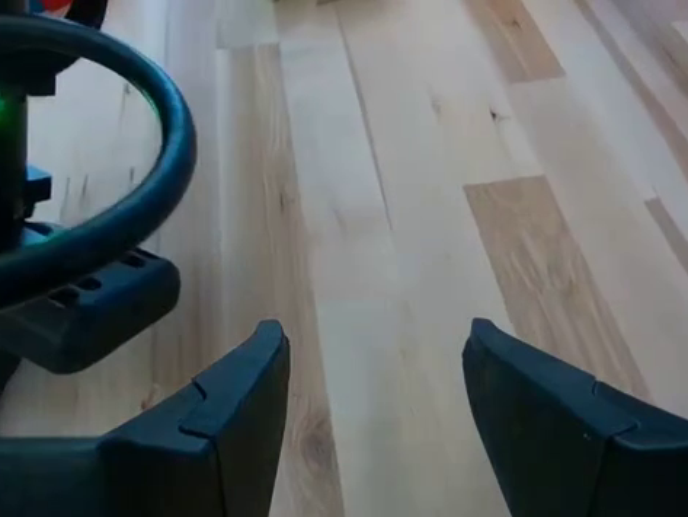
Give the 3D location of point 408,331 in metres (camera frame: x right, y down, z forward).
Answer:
(0.029, 0.033, 0.214)

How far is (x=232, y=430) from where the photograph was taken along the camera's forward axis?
0.208 ft

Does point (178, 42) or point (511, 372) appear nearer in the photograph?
point (511, 372)

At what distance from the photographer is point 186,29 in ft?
1.104

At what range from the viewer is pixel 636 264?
0.230m

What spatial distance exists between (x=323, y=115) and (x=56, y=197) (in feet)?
0.528

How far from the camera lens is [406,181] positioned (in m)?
0.259

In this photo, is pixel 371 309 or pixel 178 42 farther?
pixel 178 42

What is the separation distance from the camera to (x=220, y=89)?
30.2 cm

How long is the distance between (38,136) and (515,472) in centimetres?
31.9

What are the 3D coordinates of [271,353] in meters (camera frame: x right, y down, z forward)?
(-0.013, 0.017, 0.087)

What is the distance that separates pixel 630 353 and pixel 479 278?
2.79 inches

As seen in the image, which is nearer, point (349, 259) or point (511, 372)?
point (511, 372)

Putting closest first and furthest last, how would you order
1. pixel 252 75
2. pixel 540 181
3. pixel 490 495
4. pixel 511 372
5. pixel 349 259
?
pixel 511 372 < pixel 490 495 < pixel 349 259 < pixel 540 181 < pixel 252 75

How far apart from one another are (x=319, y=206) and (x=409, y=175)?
0.053 metres

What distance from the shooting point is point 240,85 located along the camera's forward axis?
30.3 cm

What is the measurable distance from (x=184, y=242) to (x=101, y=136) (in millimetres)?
102

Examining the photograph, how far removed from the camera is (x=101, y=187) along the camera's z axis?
10.31 inches

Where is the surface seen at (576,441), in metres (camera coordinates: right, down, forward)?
(0.032, 0.025, 0.065)

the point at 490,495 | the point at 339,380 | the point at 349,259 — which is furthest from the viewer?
the point at 349,259

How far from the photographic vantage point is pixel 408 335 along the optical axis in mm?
213

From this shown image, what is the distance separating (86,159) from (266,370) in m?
0.250

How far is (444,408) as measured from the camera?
196 millimetres
